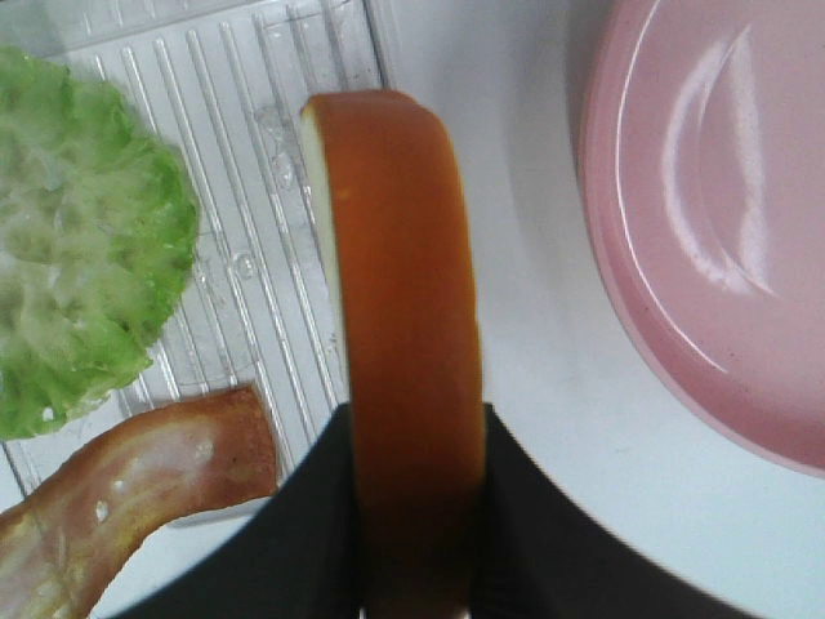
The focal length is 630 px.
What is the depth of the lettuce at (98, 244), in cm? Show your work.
True size: about 10.3 cm
Endpoints: (98, 81), (98, 401)
Size in the image = 401 - 81 = 320 px
Distance = focal length * true size / size in the image = 630 * 10.3 / 320 = 20.3 cm
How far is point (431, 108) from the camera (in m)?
0.209
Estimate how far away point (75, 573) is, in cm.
19.5
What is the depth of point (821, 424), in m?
0.214
